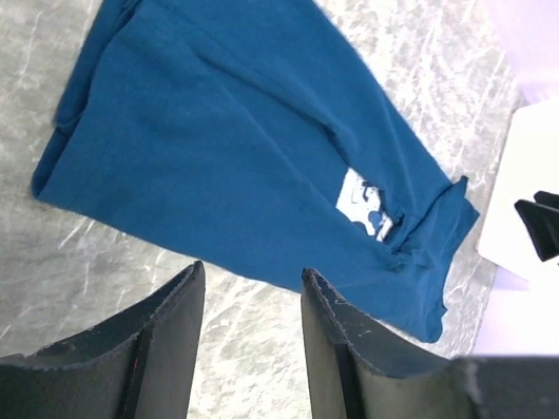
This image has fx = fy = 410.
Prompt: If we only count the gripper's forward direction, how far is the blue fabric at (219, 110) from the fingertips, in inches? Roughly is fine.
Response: 7in

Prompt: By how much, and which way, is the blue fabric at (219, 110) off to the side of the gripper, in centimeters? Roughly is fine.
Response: left by 3cm

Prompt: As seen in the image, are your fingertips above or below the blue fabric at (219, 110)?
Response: below

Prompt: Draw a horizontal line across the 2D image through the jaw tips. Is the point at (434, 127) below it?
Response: no

